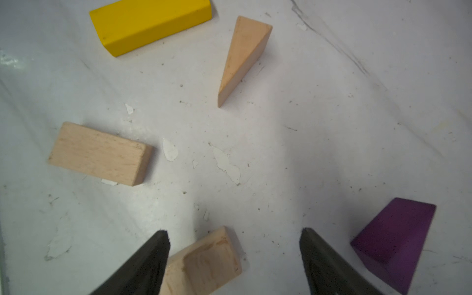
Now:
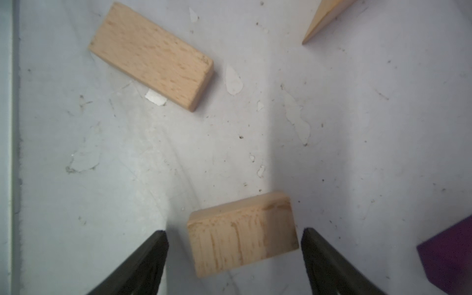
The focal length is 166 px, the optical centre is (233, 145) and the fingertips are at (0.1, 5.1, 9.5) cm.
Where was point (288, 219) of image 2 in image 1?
[227, 251]
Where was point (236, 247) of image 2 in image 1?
[190, 287]
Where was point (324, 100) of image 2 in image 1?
[245, 145]
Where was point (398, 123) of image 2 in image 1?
[309, 147]
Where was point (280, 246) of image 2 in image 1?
[226, 275]
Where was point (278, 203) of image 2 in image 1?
[216, 240]
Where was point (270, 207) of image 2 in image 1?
[210, 246]
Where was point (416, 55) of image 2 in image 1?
[311, 91]
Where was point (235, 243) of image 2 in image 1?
[188, 284]
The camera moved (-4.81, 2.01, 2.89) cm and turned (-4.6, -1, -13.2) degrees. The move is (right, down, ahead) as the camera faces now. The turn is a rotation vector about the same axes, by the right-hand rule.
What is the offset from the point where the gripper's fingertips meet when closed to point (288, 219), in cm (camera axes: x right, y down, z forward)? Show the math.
Same point in image 1: (227, 251)
Lens distortion: small
Corrected for the turn = (227, 251) rotated by (4.6, 1, 13.2) degrees = (209, 229)
Shift in x = 209 - 288 = -79 px
Pixels from centre = 209 - 233 = -24 px
Depth = (focal length * move right - pixels from centre * move ahead) / shift = (166 * (-4.81) - (-24) * 2.89) / (-79) = (-798.46 - (-69.36)) / (-79) = -729.1 / (-79) = 9.2 cm
Right of the camera ~ 3.1 cm
Down from the camera ~ 3.9 cm
From the fingertips = (right, down, depth) - fingertips = (3.1, 3.9, 9.2) - (0.1, 5.1, 9.5) = (3.0, -1.2, -0.3) cm
Between the fingers? maybe
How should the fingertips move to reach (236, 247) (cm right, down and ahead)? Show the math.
Same point in image 1: (190, 287)
Lens distortion: small
Corrected for the turn = (190, 287) rotated by (4.6, 1, 13.2) degrees = (168, 253)
Shift in x = 168 - 236 = -68 px
Pixels from centre = 168 - 233 = -65 px
Depth = (focal length * move right - pixels from centre * move ahead) / shift = (166 * (-4.81) - (-65) * 2.89) / (-68) = (-798.46 - (-187.85)) / (-68) = -610.61 / (-68) = 9.0 cm
Right of the camera ~ 0.2 cm
Down from the camera ~ 5.2 cm
From the fingertips = (right, down, depth) - fingertips = (0.2, 5.2, 9.0) - (0.1, 5.1, 9.5) = (0.1, 0.1, -0.5) cm
Between the fingers? yes
